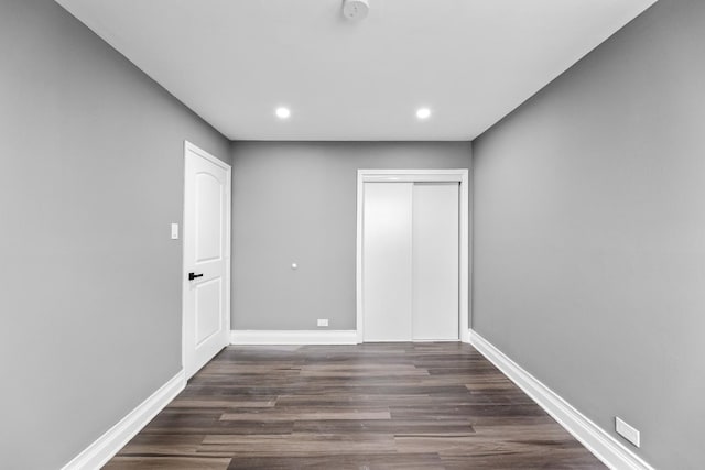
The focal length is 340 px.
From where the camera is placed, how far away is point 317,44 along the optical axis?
6.65 ft

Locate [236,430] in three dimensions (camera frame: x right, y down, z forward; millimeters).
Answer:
(-774, 1306, 2287)

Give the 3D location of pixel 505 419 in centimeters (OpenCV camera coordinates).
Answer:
(108, 132, 244)

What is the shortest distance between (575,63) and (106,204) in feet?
10.2

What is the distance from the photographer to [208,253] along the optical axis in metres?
3.51

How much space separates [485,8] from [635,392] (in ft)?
7.00

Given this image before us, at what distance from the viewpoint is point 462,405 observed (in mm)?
2637

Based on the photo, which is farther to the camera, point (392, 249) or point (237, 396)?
point (392, 249)

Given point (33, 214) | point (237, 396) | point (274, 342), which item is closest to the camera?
point (33, 214)

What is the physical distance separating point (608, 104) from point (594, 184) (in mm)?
465

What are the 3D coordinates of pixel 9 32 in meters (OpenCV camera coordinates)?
(-1.43, -0.84, 1.43)

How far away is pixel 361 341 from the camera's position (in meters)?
4.12

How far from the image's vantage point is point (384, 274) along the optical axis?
13.6ft

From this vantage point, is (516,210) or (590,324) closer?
(590,324)

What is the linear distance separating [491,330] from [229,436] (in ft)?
8.70

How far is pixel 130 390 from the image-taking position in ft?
7.35

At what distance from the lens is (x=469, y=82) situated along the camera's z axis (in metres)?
2.53

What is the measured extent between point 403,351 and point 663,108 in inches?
120

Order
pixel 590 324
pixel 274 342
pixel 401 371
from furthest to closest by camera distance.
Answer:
pixel 274 342 > pixel 401 371 > pixel 590 324

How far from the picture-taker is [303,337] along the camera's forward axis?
409 centimetres

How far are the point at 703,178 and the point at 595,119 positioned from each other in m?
0.78

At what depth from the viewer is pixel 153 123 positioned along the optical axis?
253 centimetres

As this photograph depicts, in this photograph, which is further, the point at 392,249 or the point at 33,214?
the point at 392,249
